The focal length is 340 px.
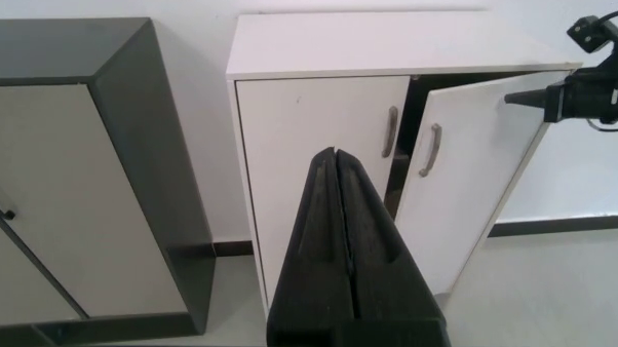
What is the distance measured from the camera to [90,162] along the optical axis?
1.721 ft

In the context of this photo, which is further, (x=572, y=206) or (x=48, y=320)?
(x=572, y=206)

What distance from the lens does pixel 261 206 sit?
2.053 feet

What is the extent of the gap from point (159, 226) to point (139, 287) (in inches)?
7.89

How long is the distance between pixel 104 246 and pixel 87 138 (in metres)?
0.26

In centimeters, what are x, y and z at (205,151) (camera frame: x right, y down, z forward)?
(-26.4, -5.6, 86.1)

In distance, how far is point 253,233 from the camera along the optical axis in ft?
2.19

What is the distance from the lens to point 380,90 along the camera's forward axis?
49.3 centimetres

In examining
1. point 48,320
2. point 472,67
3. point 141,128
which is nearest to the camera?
point 472,67

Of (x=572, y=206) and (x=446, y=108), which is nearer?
(x=446, y=108)

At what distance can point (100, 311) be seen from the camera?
2.625ft

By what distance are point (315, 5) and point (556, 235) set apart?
113.2cm

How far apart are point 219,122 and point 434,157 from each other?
1.649 feet

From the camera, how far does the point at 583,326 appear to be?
0.97 metres

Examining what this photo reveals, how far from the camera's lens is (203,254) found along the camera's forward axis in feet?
3.19

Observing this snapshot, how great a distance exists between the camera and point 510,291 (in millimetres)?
1040

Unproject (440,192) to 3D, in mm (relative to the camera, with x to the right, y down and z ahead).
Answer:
(244, 35, 632)

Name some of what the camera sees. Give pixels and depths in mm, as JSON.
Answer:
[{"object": "dark baseboard", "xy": [566, 225], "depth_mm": 1205}, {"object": "light floor", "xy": [555, 293], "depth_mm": 1041}]
